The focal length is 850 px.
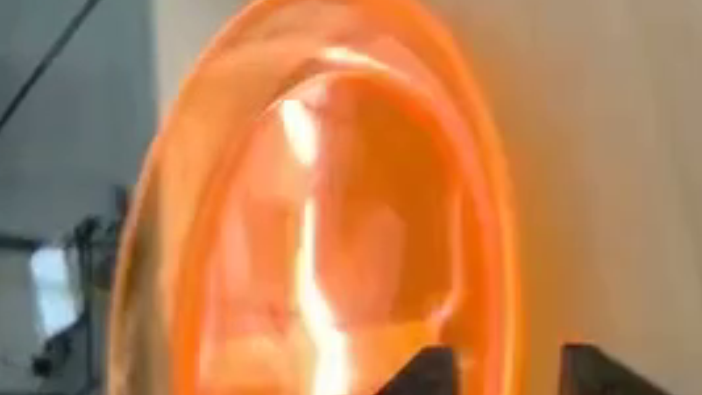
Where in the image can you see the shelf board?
(695, 159)

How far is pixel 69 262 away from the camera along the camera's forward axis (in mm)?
2733

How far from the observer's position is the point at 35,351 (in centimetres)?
278.9

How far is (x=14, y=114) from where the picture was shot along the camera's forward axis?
3.69m

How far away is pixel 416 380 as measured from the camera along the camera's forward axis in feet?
0.30
